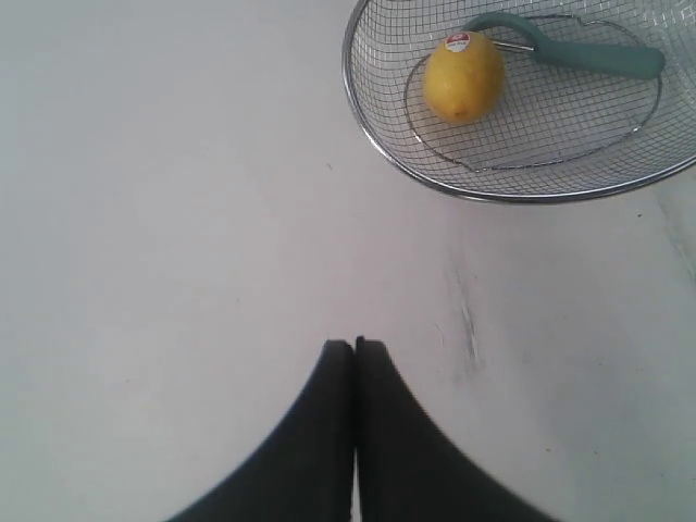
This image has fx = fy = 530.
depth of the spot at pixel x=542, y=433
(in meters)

That's 0.371 m.

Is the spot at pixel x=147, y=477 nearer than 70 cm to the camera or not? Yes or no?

yes

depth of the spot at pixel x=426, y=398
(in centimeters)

About 37.3 cm.

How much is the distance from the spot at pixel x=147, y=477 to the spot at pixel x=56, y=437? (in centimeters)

Best guess: 6.7 cm.

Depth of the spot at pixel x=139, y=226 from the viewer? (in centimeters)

Approximately 39.8 cm.

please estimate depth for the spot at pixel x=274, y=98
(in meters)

It's roughly 0.432 m from the lens.

